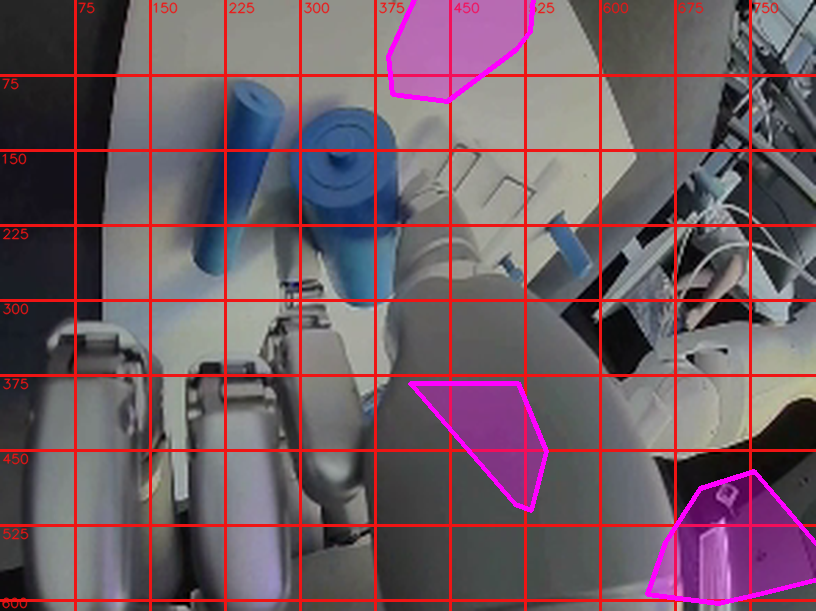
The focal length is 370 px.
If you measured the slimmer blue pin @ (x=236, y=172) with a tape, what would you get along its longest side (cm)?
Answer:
4.9
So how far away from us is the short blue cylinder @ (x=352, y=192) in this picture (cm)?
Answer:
10.4
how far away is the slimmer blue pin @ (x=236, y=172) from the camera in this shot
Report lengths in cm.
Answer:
9.0
